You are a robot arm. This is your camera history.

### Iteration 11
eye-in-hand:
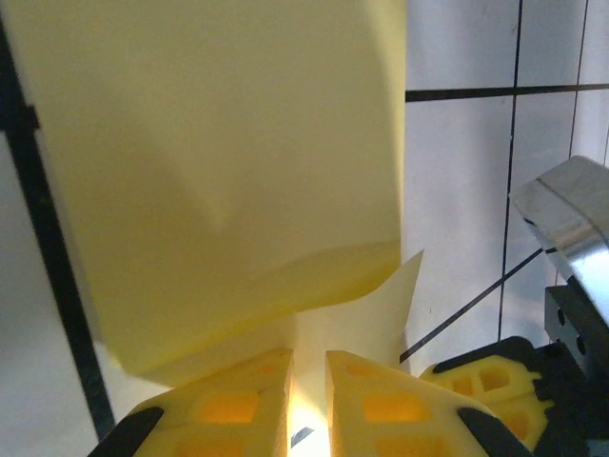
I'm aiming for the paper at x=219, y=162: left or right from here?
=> left
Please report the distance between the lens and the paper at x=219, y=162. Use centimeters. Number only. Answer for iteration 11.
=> 8.6

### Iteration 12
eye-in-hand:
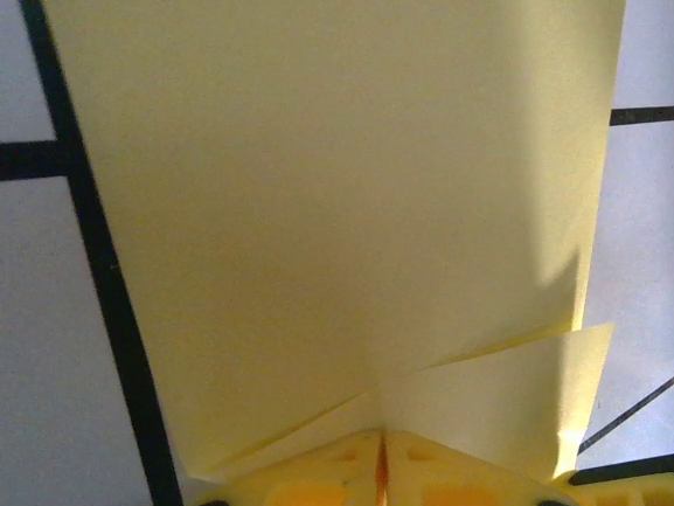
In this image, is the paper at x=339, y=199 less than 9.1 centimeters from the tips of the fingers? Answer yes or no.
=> Yes
